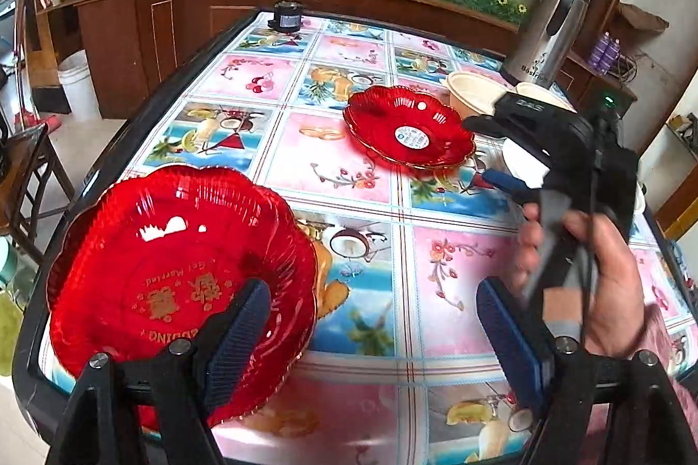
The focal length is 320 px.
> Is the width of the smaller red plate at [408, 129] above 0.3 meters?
No
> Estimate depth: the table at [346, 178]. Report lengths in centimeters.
31.8 centimeters
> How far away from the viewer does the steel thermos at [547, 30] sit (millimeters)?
485 millimeters
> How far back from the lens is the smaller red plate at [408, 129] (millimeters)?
398 millimeters
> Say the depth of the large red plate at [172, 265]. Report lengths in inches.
8.2 inches
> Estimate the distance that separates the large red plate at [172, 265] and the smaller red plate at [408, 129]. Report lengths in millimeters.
311 millimeters
